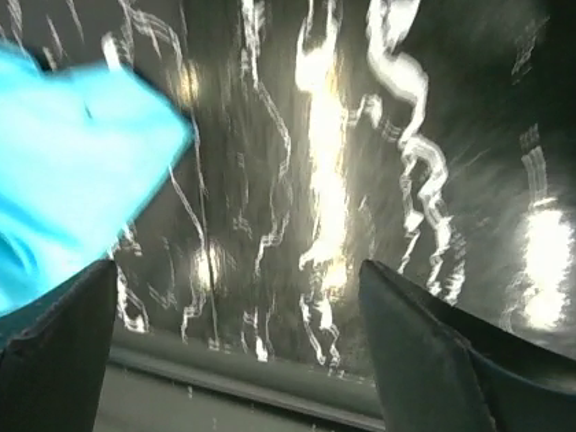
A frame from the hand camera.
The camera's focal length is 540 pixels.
point <226, 69> depth value: 28.7 centimetres.
point <494, 126> depth from viewpoint: 24.0 centimetres.
real distance point <494, 126> to point <435, 196>: 4.2 centimetres.
